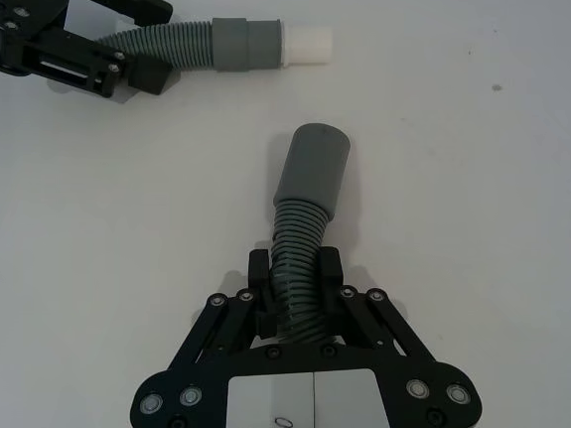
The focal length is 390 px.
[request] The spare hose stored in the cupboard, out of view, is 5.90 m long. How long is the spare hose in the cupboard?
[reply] The spare hose in the cupboard is 5.90 m long.
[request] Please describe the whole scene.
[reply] A black gripper at the bottom of the view has its two fingers on either side of a grey ribbed hose with a smooth cuff at its end. At the upper left, another black gripper is by a second grey ribbed hose, which has a white piece at its tip. The background is a plain, pale surface with a few small marks.
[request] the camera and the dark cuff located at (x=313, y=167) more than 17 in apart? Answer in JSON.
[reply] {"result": false}
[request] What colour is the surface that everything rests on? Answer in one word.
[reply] White
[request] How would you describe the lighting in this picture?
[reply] Soft and somewhat dim
